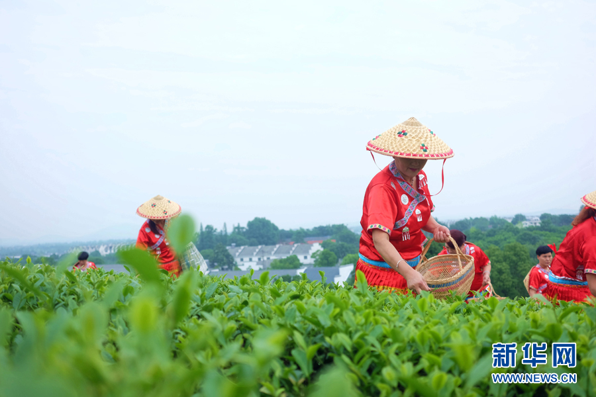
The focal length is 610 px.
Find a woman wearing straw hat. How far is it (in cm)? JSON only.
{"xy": [400, 208], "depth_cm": 318.4}
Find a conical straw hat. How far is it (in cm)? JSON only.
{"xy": [410, 142], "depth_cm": 311.9}
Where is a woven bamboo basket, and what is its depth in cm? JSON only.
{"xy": [447, 272], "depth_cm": 351.6}
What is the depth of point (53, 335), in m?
1.636
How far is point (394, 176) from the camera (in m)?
3.211
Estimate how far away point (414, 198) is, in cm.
324.4
